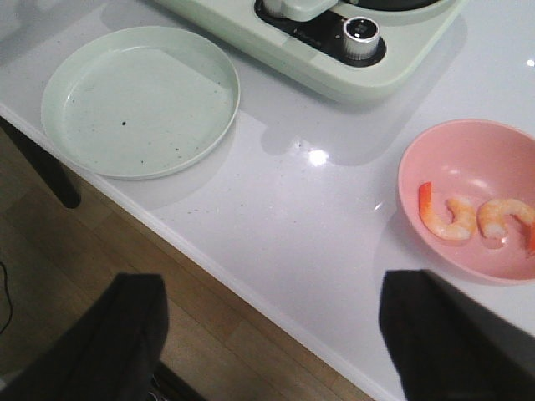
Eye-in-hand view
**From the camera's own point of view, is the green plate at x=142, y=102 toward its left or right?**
left

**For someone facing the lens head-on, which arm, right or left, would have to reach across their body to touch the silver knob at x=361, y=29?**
right

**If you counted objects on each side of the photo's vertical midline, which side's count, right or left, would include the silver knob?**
right

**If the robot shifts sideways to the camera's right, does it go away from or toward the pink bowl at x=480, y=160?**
toward

